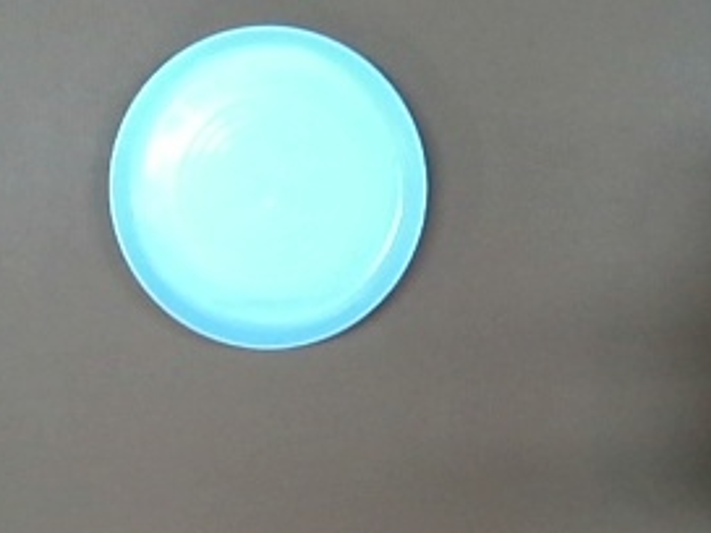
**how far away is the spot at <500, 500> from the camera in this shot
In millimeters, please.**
~630 millimeters

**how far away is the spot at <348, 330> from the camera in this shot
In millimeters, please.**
~621 millimeters

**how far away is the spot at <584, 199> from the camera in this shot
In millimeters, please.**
~620 millimeters

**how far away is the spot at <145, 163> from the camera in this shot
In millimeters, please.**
~604 millimeters

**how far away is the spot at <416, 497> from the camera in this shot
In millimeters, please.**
~629 millimeters

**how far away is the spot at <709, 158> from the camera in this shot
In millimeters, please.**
~620 millimeters

